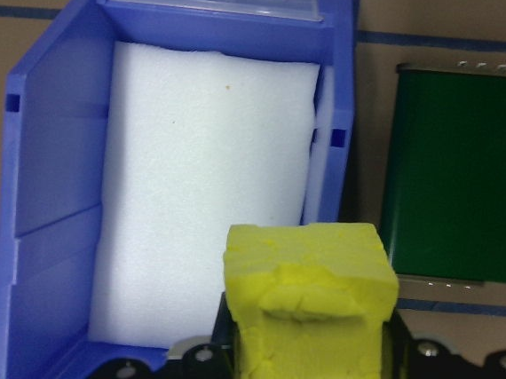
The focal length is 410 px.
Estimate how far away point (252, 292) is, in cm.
12.7
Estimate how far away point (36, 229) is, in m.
0.28
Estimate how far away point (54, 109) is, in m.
0.28
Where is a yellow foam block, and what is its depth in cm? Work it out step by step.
Location: (312, 289)
Edge pixels: (227, 301), (395, 301)
Size in pixels = 395 - 227 = 168 px
True size ≈ 5.2 cm
Distance = focal length · true size / size in pixels = 410 · 5.2 / 168 = 12.7 cm
